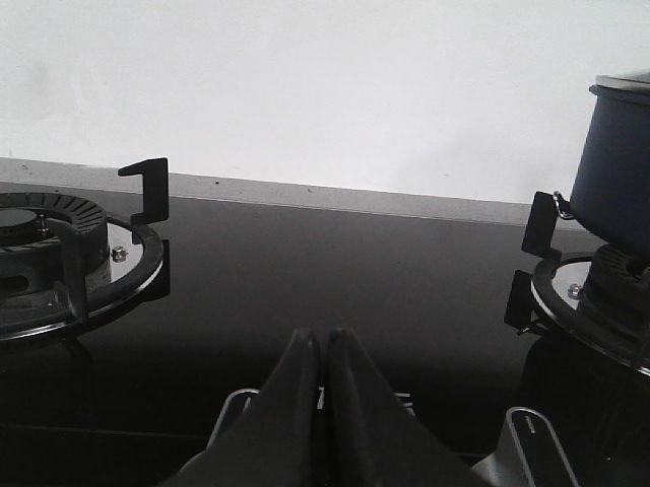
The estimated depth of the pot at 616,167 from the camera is 28 centimetres.
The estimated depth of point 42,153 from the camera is 56 centimetres.
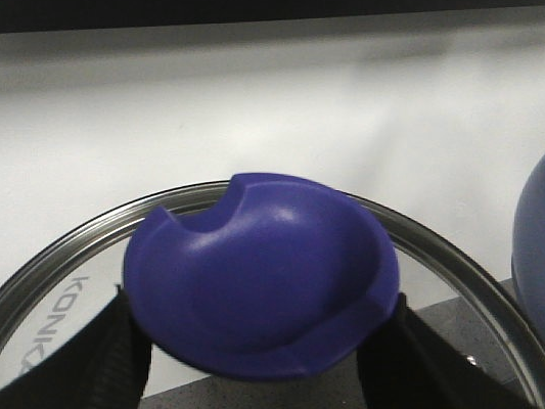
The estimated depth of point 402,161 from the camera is 41 centimetres.
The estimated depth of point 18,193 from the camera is 29 centimetres.
